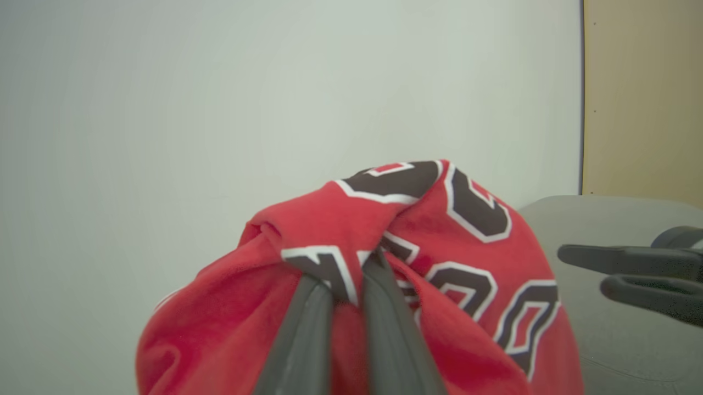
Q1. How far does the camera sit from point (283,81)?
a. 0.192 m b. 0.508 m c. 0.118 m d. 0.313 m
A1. b. 0.508 m

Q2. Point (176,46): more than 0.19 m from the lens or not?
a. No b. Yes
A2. b. Yes

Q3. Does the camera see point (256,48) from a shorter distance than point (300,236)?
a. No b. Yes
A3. a. No

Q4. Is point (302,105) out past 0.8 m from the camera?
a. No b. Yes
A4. a. No

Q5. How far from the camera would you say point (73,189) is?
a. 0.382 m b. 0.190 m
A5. a. 0.382 m

